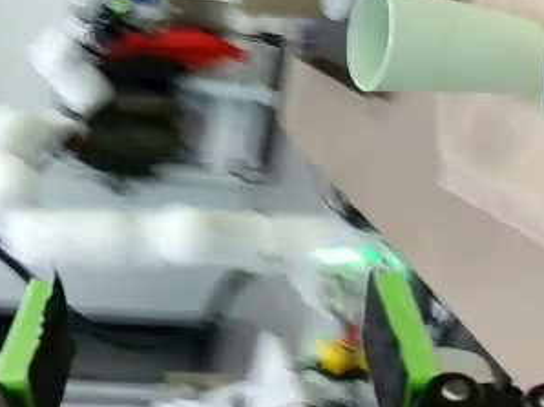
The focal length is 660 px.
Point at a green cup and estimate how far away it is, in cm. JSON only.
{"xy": [415, 41], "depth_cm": 47.2}
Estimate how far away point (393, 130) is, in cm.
82.0
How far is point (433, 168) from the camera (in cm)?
70.6
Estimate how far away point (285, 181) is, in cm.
417.3
